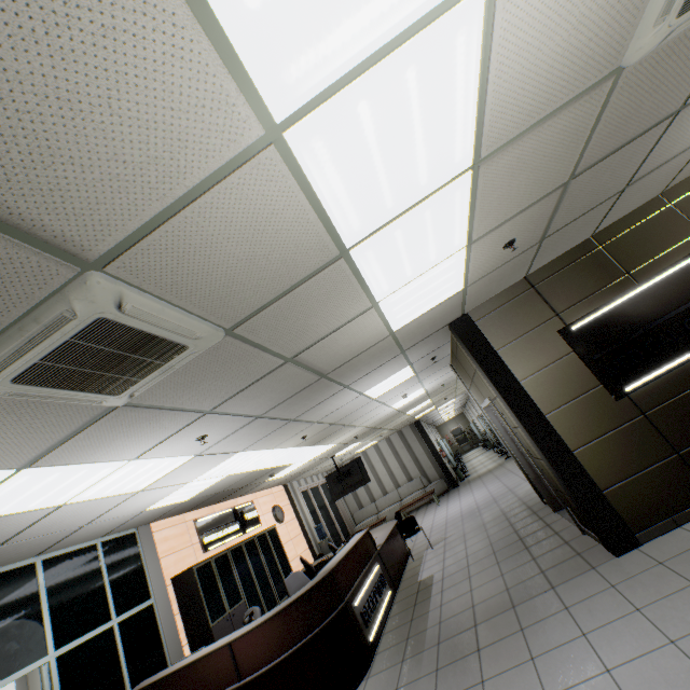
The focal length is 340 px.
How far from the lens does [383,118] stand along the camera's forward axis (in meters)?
1.59

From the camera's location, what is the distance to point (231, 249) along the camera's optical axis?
1.83m

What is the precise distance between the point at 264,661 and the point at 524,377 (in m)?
4.65

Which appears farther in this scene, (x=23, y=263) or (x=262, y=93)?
(x=23, y=263)

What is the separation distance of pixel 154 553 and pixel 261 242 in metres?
7.23

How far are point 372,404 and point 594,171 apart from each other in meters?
5.52

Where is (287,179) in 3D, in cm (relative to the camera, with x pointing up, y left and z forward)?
(78, 27, 162)

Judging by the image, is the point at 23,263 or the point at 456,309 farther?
the point at 456,309

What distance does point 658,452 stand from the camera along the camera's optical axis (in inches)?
157

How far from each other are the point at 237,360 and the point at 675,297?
17.1 ft

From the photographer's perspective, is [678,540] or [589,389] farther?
[589,389]

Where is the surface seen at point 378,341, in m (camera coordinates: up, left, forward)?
(0.05, -0.42, 4.23)

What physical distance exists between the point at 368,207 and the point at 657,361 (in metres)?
4.29

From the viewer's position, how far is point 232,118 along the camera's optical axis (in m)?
1.28

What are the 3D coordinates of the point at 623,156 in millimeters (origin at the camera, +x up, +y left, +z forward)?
(1713, -2537, 3141)

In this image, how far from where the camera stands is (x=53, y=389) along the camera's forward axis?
6.56 ft

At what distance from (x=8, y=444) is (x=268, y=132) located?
267 centimetres

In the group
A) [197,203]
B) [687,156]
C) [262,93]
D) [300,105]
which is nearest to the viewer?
[262,93]

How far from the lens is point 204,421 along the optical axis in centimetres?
366

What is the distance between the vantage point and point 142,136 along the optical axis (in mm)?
1196

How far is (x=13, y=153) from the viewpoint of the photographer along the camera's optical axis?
1.07m

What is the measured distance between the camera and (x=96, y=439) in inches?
113

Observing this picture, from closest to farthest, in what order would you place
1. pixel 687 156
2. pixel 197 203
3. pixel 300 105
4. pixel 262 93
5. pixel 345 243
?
1. pixel 262 93
2. pixel 300 105
3. pixel 197 203
4. pixel 345 243
5. pixel 687 156
